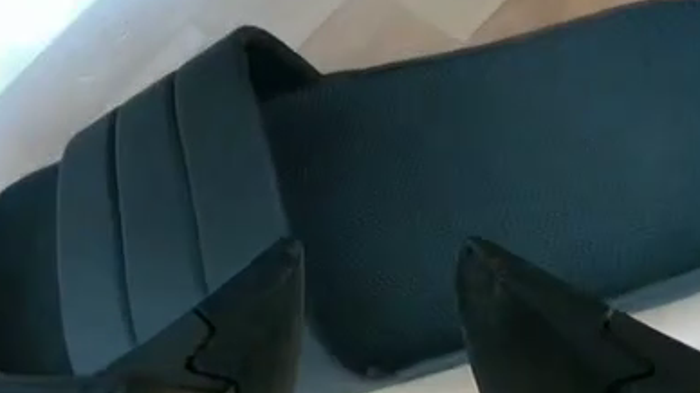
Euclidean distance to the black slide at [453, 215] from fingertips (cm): 4.4
